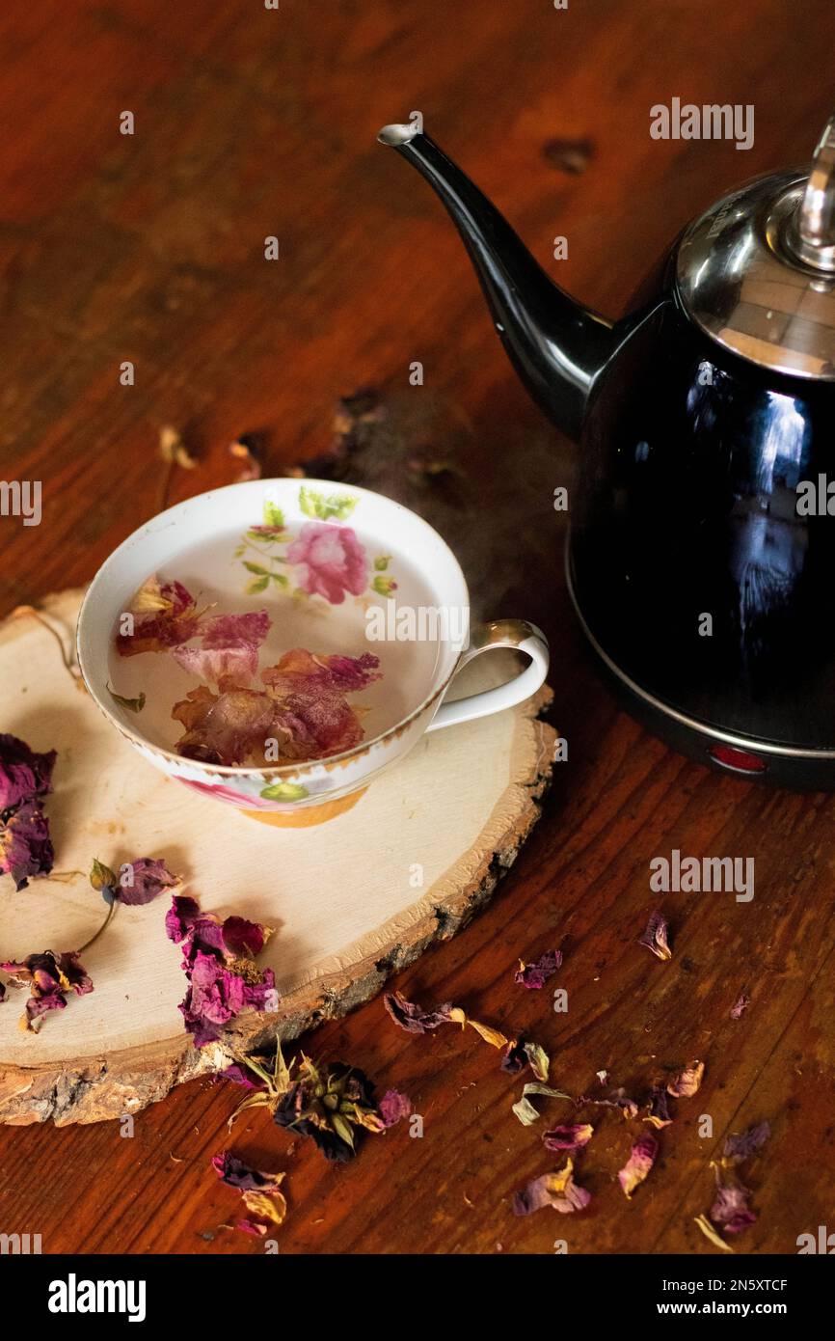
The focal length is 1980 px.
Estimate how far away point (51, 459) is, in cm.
58.9
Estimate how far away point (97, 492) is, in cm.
58.0
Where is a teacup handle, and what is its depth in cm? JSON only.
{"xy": [502, 691], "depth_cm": 48.3}
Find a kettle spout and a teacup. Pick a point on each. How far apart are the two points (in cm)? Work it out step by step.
Kettle spout: at (516, 288), depth ≈ 49.4 cm
Teacup: at (311, 608), depth ≈ 50.5 cm
Gap across the image ≈ 9.5 cm
Depth gap = 50.5 - 49.4 = 1.1 cm
Straight-line distance = sqrt(gap across the image^2 + depth gap^2) = sqrt(9.5^2 + 1.1^2) = 9.6 cm
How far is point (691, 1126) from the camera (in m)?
0.455
